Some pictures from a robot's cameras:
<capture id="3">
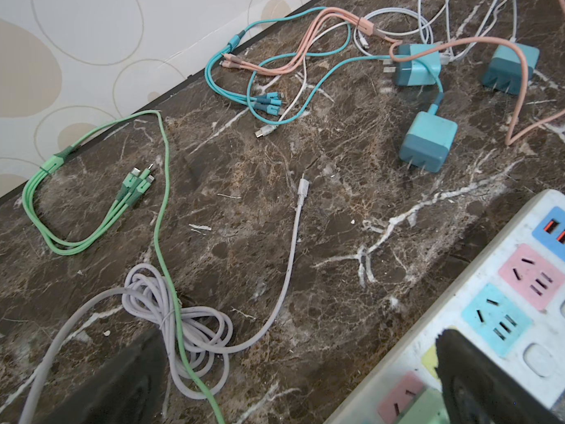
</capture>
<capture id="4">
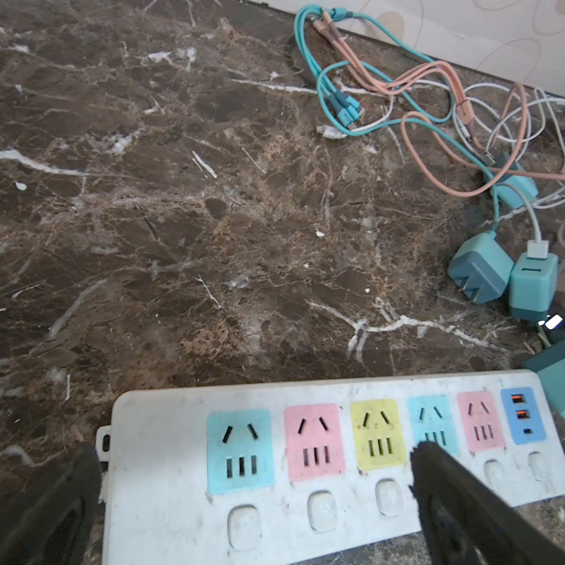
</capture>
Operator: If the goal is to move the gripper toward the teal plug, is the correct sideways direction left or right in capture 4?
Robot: right
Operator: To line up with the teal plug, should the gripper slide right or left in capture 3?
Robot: right
